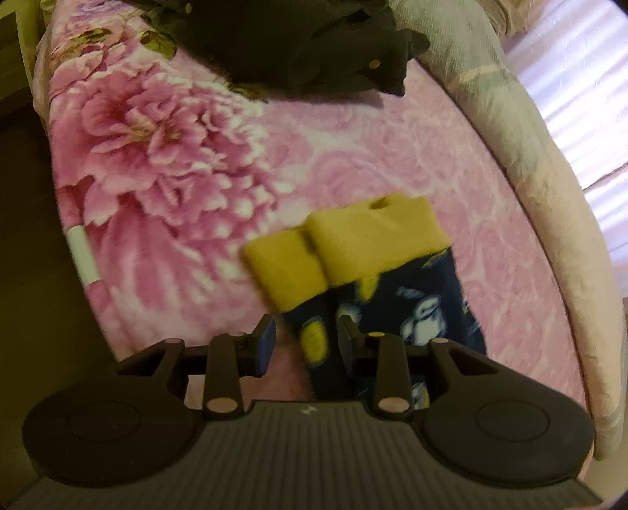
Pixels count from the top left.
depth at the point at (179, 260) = 19.4 centimeters
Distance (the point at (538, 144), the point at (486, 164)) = 22.7 centimeters
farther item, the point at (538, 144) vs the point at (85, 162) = the point at (538, 144)
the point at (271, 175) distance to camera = 25.9 centimeters
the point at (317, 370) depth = 19.4 centimeters
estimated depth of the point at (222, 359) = 8.1 centimeters
